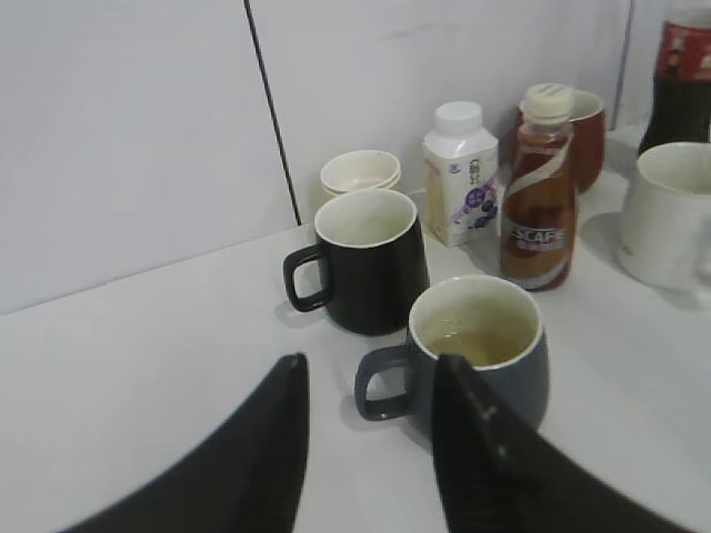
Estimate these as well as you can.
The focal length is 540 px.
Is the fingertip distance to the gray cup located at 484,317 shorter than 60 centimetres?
yep
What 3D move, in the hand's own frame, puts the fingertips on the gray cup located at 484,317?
8.1 centimetres right, 9.6 centimetres down, 22.2 centimetres forward
